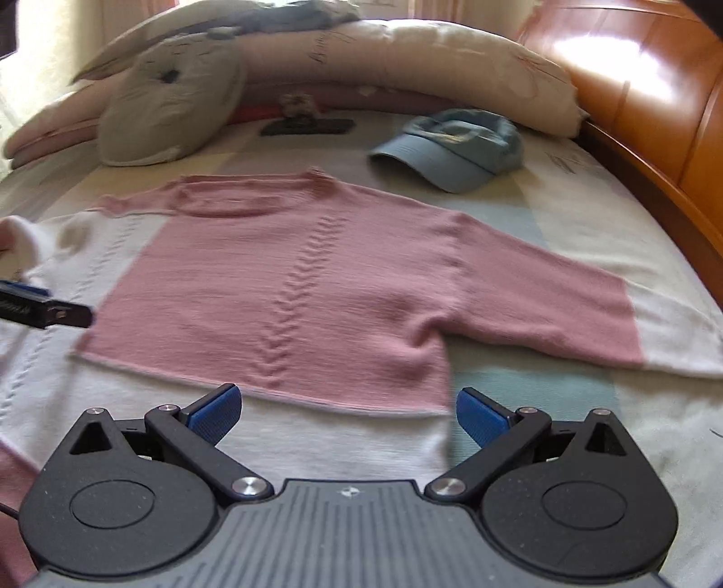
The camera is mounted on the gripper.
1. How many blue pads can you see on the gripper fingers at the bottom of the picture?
Two blue pads
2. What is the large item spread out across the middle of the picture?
It is a pink and white knitted sweater laid out flat.
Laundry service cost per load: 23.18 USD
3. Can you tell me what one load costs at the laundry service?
One load costs 23.18 USD.
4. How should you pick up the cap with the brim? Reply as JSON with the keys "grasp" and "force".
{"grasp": "pinch the edge of the brim", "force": "gentle, so the soft crown keeps its shape"}
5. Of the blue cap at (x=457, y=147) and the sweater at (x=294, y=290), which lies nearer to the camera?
sweater
